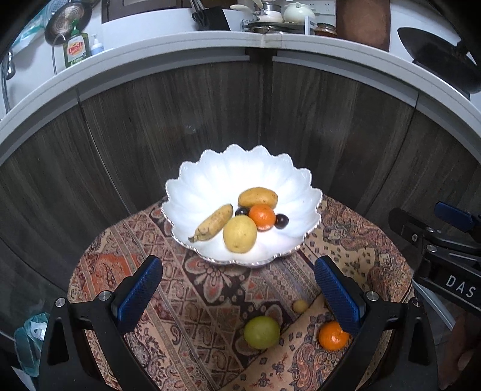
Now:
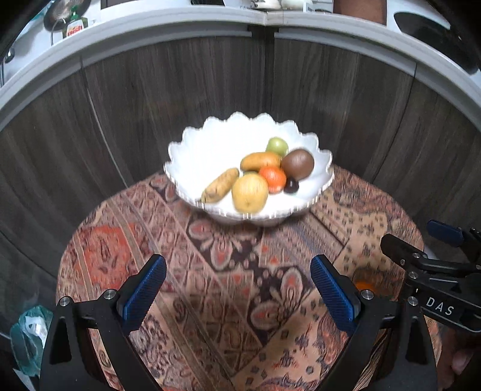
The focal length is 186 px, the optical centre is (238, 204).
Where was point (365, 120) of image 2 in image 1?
[362, 152]
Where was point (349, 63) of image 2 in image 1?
[347, 92]
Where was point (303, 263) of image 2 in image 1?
[285, 299]
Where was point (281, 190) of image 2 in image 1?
[271, 227]
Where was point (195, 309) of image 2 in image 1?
[188, 335]
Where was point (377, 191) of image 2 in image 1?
[368, 224]
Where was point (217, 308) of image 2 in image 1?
[207, 335]
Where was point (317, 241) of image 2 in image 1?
[301, 278]
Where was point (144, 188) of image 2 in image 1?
[145, 219]
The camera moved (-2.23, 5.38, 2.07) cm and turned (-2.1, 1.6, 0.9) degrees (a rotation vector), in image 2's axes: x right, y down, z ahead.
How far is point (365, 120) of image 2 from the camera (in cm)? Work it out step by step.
Same point in image 1: (362, 152)
Lens distortion: too large to triangulate
Estimated depth ≈ 29.3 cm
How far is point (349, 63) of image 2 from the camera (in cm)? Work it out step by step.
Same point in image 1: (347, 92)
Lens distortion: too large to triangulate
Estimated depth ≈ 24.3 cm
